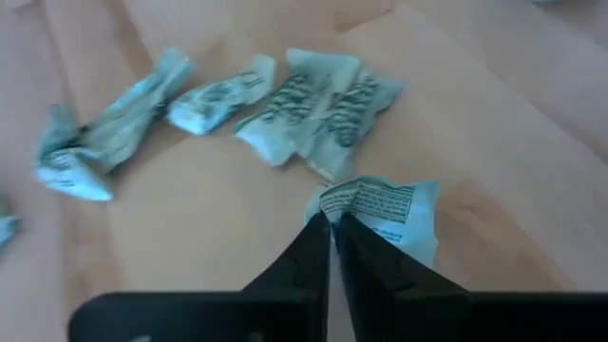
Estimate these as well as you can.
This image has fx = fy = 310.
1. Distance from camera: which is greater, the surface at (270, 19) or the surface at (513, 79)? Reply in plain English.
The surface at (270, 19) is deeper.
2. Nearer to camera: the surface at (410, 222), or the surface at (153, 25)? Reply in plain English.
I'd say the surface at (410, 222).
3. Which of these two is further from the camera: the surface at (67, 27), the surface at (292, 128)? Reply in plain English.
Farther: the surface at (67, 27)
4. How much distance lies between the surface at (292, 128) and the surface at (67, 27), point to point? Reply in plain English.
The distance is about 15.9 cm.
